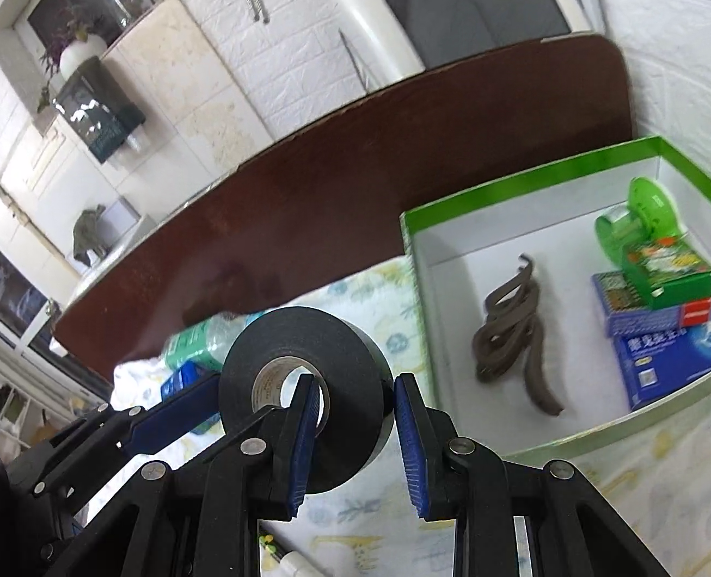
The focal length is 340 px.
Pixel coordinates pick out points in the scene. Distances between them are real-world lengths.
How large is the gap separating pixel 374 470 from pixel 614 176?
0.32m

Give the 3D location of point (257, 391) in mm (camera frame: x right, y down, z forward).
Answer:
(-39, 41, 124)

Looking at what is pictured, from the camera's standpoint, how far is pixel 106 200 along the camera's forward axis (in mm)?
741

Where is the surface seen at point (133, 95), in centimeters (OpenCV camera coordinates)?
(-52.4, -46.0, 56.9)

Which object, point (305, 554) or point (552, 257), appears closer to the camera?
point (305, 554)

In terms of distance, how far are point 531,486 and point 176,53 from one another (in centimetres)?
85.5

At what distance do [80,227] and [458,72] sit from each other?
0.98 meters

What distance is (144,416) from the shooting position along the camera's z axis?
118 millimetres

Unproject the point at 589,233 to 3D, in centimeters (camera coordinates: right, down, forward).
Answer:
(20.8, -5.0, 24.3)

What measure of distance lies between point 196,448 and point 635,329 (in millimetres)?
401

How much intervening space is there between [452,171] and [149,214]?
859 millimetres

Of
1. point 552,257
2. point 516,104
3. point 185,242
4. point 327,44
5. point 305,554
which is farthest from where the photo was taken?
point 327,44

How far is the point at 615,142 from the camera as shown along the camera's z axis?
22.2 centimetres

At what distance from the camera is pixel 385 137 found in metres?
0.23

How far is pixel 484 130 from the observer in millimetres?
228

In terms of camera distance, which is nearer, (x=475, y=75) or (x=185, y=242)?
(x=475, y=75)

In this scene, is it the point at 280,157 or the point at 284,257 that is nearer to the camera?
the point at 280,157

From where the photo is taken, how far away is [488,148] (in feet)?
0.78

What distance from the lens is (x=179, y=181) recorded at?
2.464 ft

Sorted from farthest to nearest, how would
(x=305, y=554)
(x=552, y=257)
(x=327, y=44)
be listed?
(x=327, y=44) > (x=552, y=257) > (x=305, y=554)

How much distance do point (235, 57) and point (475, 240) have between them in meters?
0.65

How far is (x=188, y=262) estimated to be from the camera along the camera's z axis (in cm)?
30.6

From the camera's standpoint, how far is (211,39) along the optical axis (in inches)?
20.71
